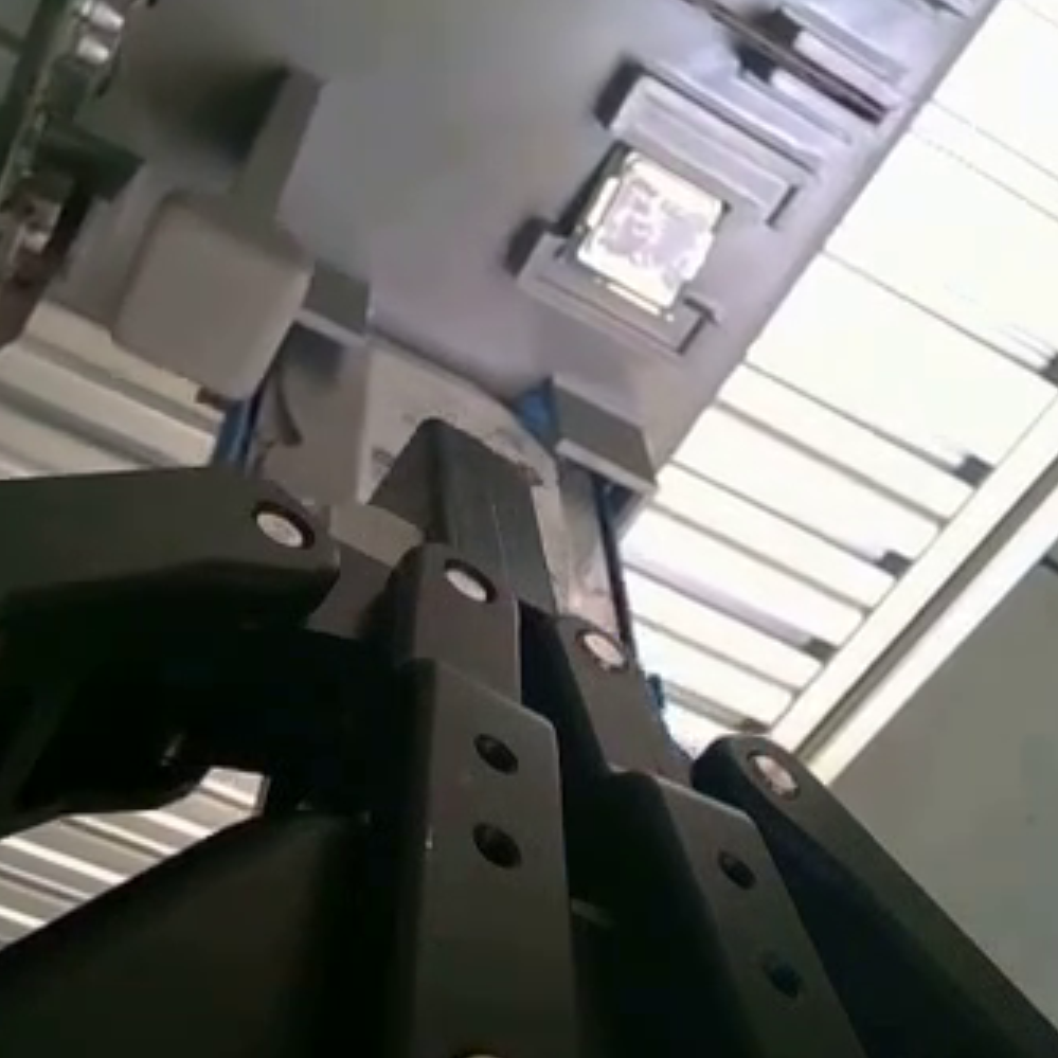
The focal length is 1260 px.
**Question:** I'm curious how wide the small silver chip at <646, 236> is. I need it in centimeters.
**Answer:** Just about 3.5 centimeters.

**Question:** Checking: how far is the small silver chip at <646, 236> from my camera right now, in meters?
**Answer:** It's about 0.340 meters away.

